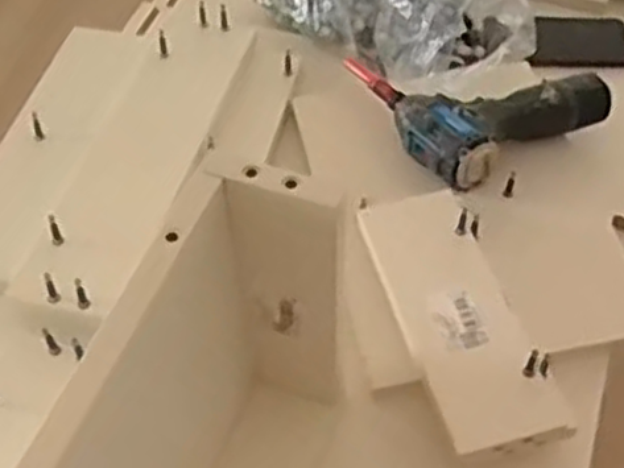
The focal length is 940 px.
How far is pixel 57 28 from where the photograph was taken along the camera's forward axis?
229.0 centimetres

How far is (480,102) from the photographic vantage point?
2.970ft

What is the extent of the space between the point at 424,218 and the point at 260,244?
251 mm

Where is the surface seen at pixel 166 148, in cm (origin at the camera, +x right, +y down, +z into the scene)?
(-14.0, -8.3, 91.5)

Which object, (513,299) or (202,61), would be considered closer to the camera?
(513,299)

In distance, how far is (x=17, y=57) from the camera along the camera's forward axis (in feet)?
7.495

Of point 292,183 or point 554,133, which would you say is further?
point 554,133

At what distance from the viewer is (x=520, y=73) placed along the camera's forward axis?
102.5 cm

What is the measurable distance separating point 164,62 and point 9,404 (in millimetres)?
412

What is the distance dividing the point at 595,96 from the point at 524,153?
0.096 metres

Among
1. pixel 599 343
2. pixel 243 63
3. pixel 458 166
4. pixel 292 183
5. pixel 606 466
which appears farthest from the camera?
pixel 606 466

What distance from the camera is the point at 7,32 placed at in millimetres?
2410

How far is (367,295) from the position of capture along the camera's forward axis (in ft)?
2.619

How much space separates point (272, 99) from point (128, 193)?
0.197 metres

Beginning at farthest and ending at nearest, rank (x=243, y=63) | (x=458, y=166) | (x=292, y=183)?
(x=243, y=63), (x=458, y=166), (x=292, y=183)

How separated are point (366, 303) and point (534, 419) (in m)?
0.176

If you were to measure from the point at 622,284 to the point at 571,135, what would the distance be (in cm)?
16.6

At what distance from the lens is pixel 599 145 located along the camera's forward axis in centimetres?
90.8

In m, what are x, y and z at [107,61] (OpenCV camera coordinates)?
(-0.217, -0.184, 1.008)

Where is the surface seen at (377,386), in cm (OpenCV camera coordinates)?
(5.4, 12.6, 76.9)

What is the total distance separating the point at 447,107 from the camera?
879 mm

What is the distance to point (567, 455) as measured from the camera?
2.312ft
